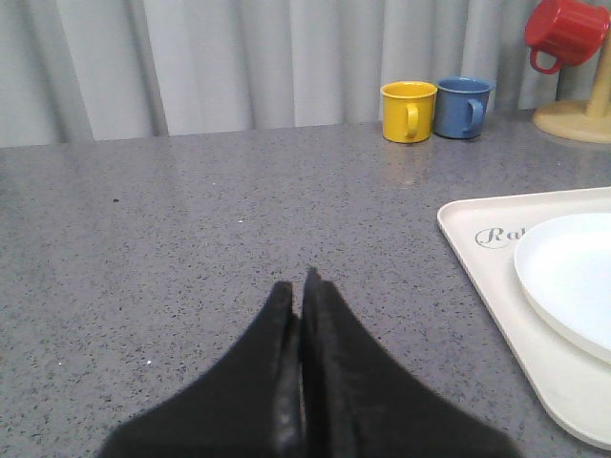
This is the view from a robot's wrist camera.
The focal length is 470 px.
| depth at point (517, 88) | 743 mm |
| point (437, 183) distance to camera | 541 mm |
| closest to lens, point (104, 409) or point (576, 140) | Point (104, 409) |
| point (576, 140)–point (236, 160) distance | 452 mm |
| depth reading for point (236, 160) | 634 mm |
